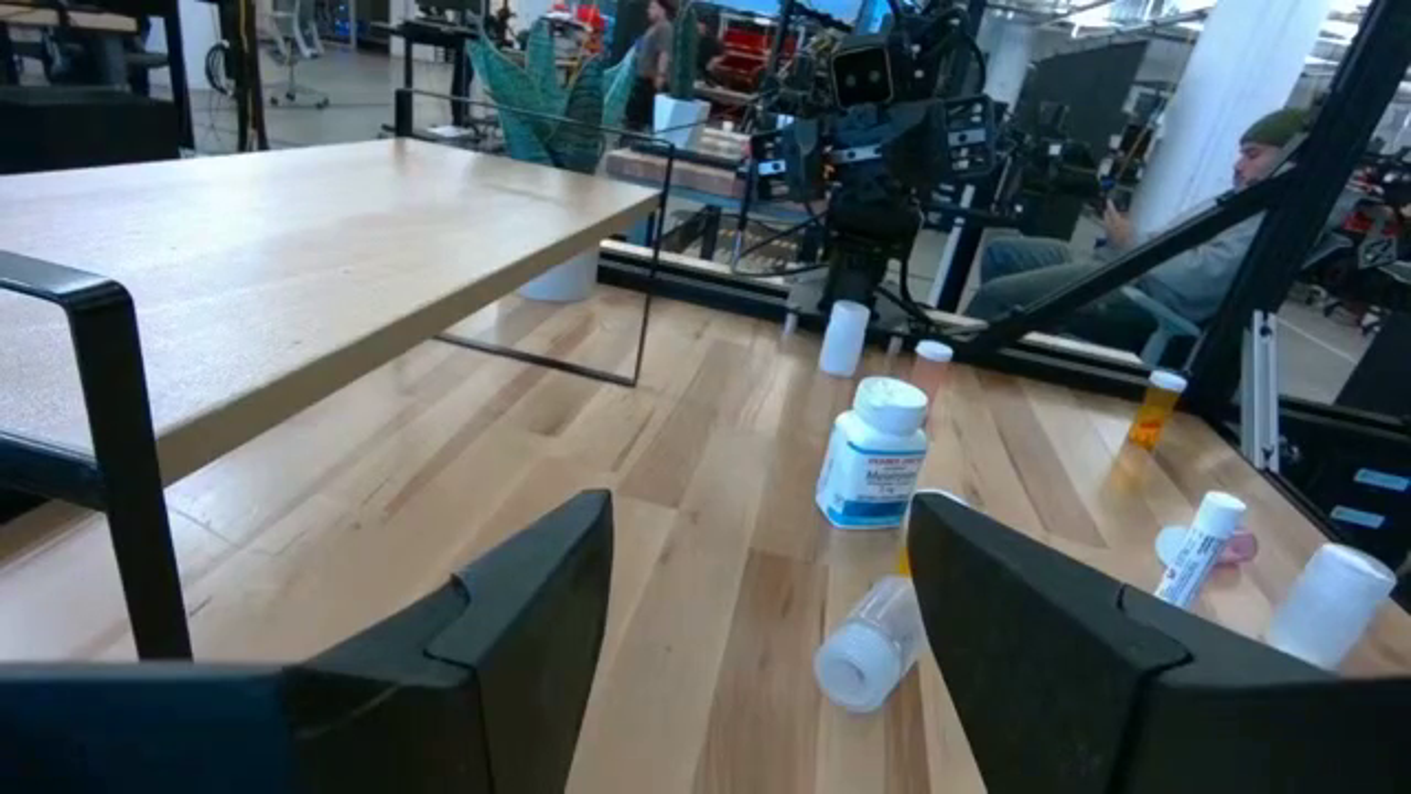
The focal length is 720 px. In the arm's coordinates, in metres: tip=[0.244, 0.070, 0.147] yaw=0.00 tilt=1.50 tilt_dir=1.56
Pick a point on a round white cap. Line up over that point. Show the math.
Round white cap: pixel (854, 660)
Where the gripper would land: below the image
Error right in the image ≈ 0.072 m
Error up in the image ≈ 0.130 m
Image right, in the arm's axes = (cos(yaw), sin(yaw)) = (cos(0.00), sin(0.00)) = (1.000, 0.000)
Image up, in the arm's axes = (-sin(yaw), cos(yaw)) = (0.000, 1.000)
Move = error right · image right + error up · image up = 0.072 · (1.000, 0.000) + 0.130 · (0.000, 1.000) = (0.072, 0.130) m
Target = tip + move = (0.244, 0.070) + (0.072, 0.130) = (0.316, 0.200) m
Length of the move = √(0.072² + 0.130²) = 0.149 m
Lined up before the move (within 0.02 m)? 0.149 ≥ 0.02, so no
